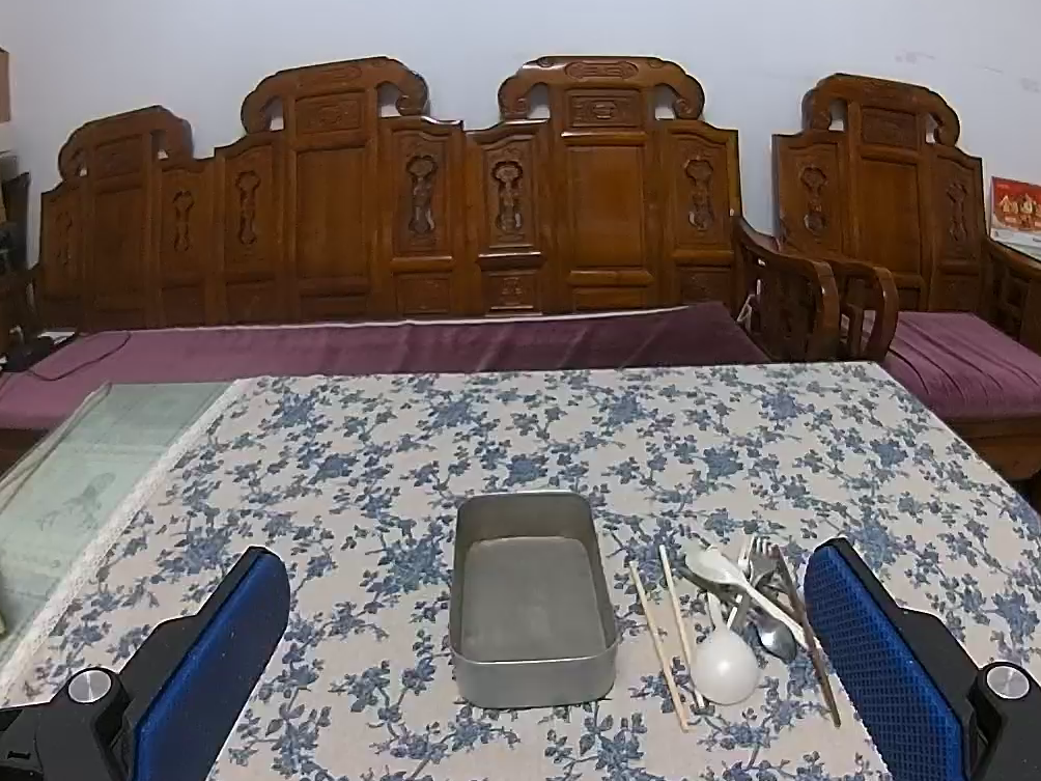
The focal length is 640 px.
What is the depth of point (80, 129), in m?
1.488
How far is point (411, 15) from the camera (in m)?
1.456
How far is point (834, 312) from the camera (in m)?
1.038
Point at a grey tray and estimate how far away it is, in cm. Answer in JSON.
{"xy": [533, 625], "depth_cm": 50.3}
